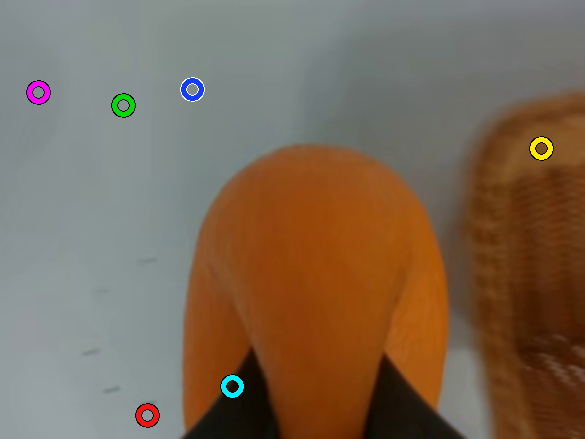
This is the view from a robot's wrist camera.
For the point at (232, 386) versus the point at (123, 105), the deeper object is the point at (123, 105).
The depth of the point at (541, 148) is twelve inches.
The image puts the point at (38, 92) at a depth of thirteen inches.
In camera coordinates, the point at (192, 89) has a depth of thirteen inches.
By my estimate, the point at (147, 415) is fourteen inches from the camera.
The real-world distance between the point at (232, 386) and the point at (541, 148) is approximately ten inches.
